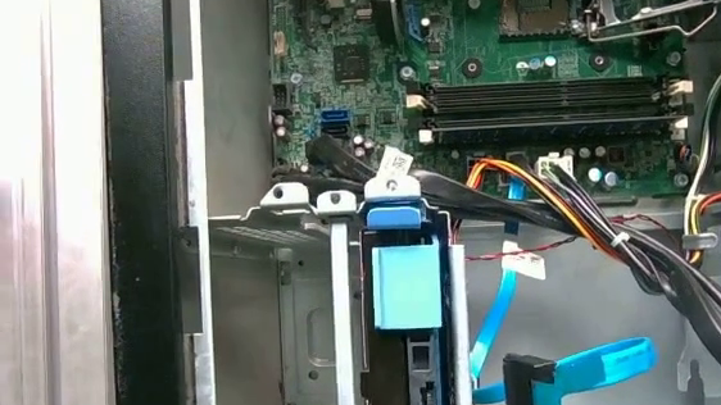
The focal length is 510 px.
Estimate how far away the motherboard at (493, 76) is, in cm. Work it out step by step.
Real size ≈ 24.2 cm
Endpoints: (271, 76), (687, 76)
Apparent size = 687 - 271 = 416 px
Distance = focal length · real size / apparent size = 510 · 24.2 / 416 = 29.7 cm
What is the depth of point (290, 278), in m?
0.316
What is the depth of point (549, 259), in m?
0.316
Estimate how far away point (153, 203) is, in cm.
14.4
